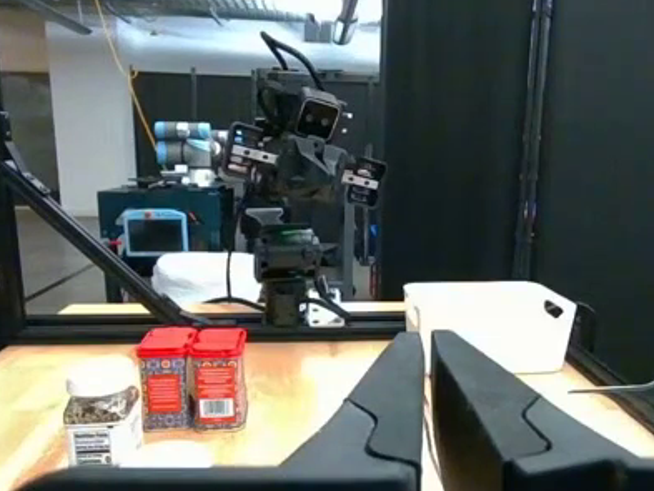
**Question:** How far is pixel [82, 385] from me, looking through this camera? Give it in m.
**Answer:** 0.379

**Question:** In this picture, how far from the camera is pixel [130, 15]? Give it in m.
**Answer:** 4.959

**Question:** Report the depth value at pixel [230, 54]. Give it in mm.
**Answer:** 4893

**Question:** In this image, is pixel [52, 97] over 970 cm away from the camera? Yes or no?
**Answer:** no

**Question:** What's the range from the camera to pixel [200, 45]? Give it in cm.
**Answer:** 492.0

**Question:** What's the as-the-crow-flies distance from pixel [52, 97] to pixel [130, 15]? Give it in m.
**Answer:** 1.069

